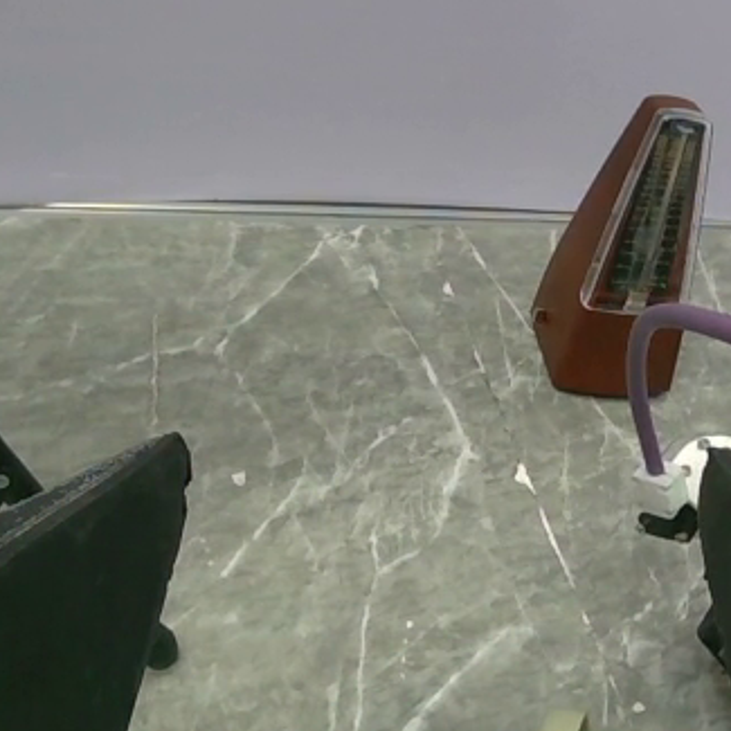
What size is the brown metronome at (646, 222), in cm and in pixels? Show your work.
True span ≈ 20.4 cm
Opposite edges: (554, 382), (705, 122)
Span in pixels = √((705 − 554)² + (382 − 122)²) = 301 px
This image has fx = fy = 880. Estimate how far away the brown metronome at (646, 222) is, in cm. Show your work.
Distance from the camera = focal length × true span / span in pixels = 880 × 20.4 / 301 = 59.6 cm
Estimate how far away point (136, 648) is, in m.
0.13
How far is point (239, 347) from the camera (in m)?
0.60
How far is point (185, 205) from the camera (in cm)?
71.8
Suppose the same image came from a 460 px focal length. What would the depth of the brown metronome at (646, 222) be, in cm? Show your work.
Distance from the camera = focal length × true span / span in pixels = 460 × 20.4 / 301 = 31.2 cm
